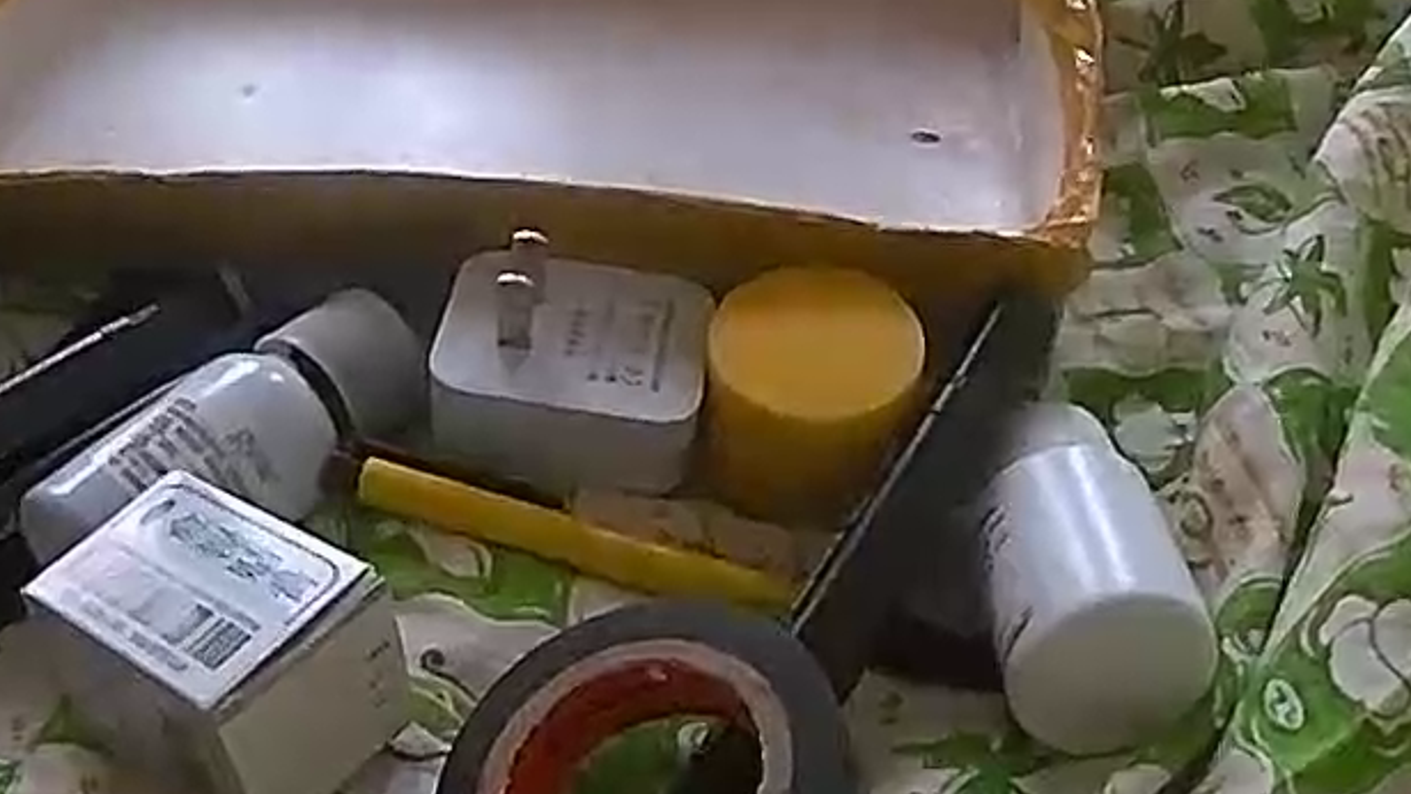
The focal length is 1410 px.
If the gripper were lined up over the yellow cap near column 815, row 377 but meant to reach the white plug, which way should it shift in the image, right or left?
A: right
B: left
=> B
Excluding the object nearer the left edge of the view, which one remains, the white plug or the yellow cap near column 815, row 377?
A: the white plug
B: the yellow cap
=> B
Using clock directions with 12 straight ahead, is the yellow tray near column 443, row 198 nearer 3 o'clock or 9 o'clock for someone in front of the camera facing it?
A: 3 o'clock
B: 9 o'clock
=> A
